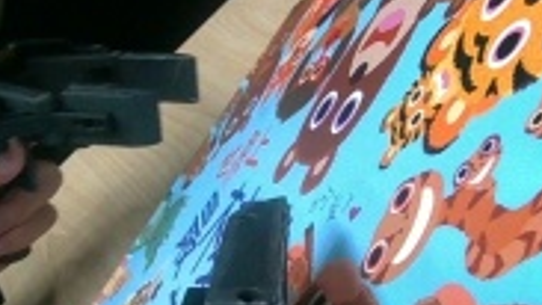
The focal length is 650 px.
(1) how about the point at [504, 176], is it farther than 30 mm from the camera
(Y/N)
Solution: Y
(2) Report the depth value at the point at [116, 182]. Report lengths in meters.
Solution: Around 0.456 m
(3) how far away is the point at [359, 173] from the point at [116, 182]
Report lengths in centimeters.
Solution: Around 35.3 cm
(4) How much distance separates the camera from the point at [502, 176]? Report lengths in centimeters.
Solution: Around 7.8 cm
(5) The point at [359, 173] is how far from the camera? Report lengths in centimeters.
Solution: Around 12.6 cm
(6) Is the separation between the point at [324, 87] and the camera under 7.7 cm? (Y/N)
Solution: N
